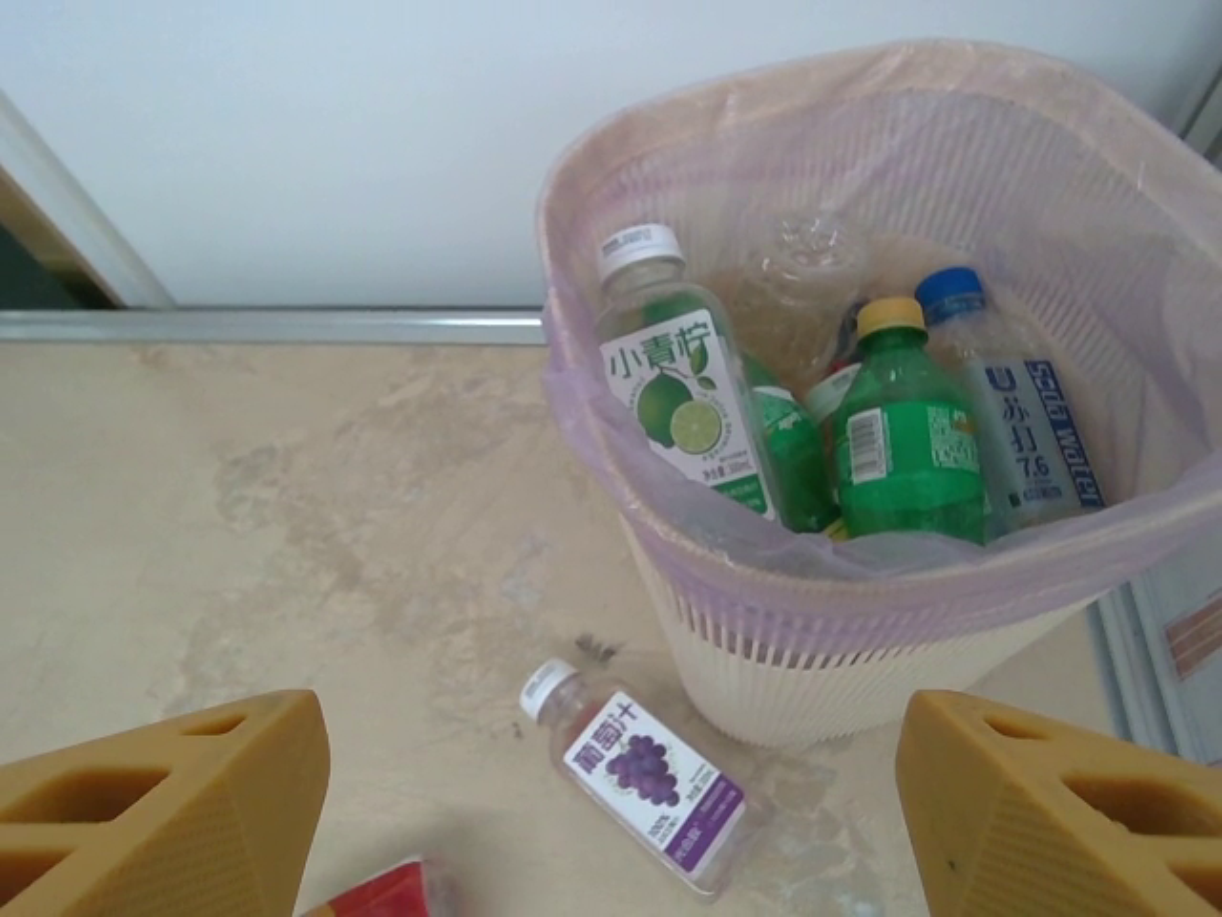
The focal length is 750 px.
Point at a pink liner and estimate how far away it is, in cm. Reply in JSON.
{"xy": [860, 631], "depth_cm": 23.9}
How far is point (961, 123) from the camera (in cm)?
35.5
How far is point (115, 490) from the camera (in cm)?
63.5
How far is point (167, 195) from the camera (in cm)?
71.2
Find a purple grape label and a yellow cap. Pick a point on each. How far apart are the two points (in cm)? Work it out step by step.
Purple grape label: at (650, 774), depth ≈ 42.5 cm
Yellow cap: at (890, 316), depth ≈ 36.0 cm
Gap across the image ≈ 27.2 cm
Depth gap = 42.5 - 36.0 = 6.5 cm
Distance = √(gap across the image² + depth gap²) = √(27.2² + 6.5²) = 28.0 cm
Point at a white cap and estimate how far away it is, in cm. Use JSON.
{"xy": [640, 247], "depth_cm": 34.5}
